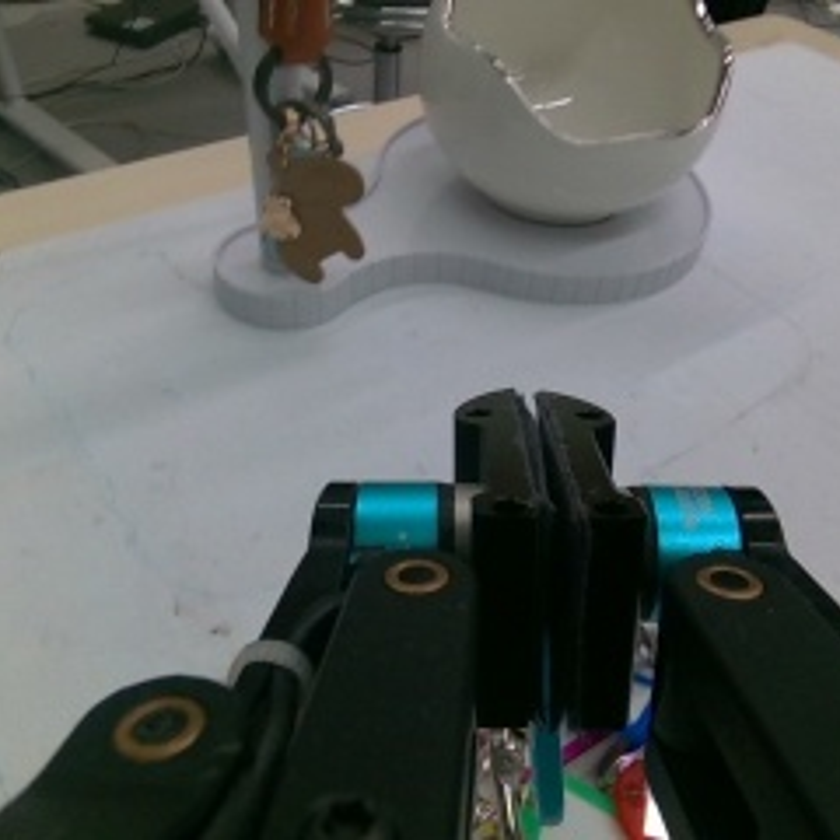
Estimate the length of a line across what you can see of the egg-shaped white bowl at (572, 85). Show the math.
Actual span ≈ 12.3 cm
Opposite edges: (428, 112), (715, 112)
Span in pixels = 715 - 428 = 287 px
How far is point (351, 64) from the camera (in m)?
1.954
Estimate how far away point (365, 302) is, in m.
0.322
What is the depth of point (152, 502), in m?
0.243
